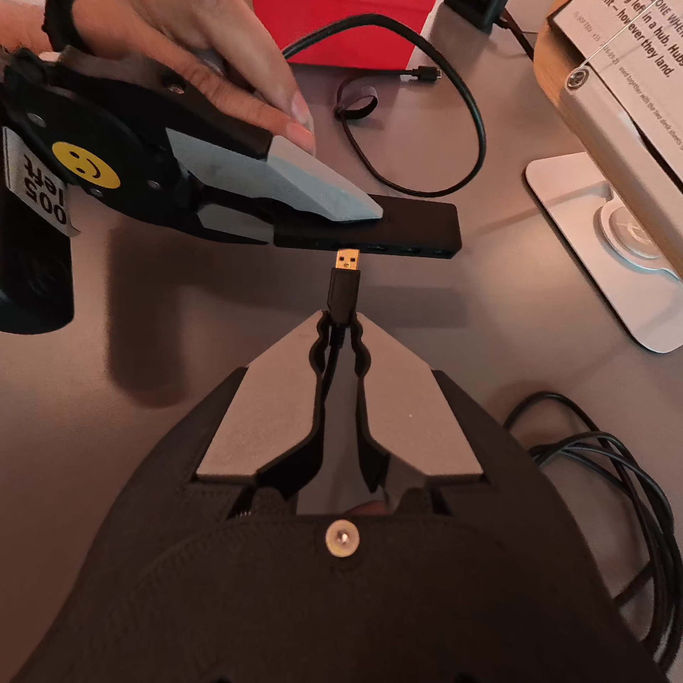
Q1. Range to the slim black hub at (417, 225)?
A1. 6.4 inches

Q2. What's the distance to the grey table at (185, 314) from the camera position?
A2. 7.3 inches

Q3. depth of the surface at (146, 224)
A3. 7.9 inches

